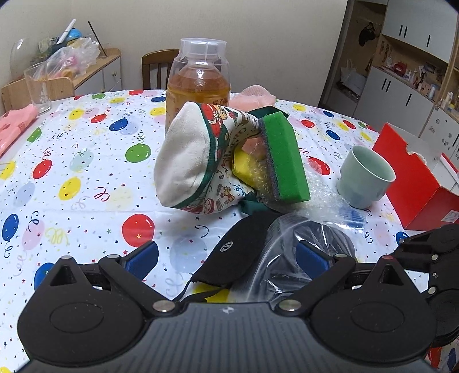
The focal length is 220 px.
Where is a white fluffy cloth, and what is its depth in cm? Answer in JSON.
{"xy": [195, 179], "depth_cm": 16.1}
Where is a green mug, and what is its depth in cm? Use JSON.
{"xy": [367, 175], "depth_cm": 25.7}
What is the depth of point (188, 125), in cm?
14.9
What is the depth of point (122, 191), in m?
0.266
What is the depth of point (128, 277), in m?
0.074
